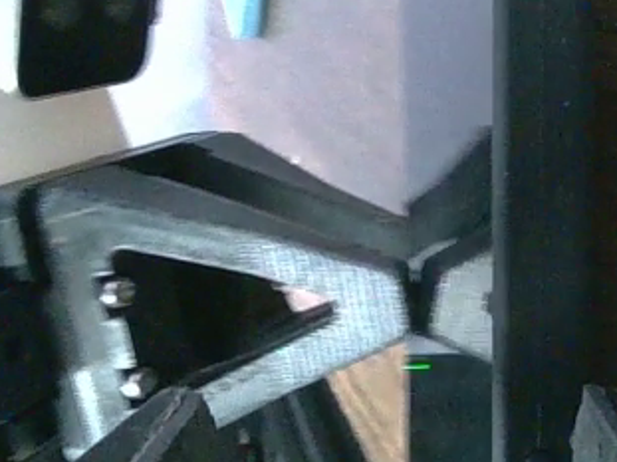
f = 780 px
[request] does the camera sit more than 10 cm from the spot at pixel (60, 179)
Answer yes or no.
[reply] Yes
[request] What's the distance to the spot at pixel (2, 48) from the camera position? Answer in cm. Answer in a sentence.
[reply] The spot at pixel (2, 48) lies at roughly 17.1 cm from the camera.
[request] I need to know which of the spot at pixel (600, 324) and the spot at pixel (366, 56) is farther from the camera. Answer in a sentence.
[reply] From the camera's viewpoint, the farther of the spot at pixel (600, 324) and the spot at pixel (366, 56) is the spot at pixel (366, 56).
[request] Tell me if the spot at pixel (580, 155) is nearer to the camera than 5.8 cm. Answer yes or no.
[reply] No
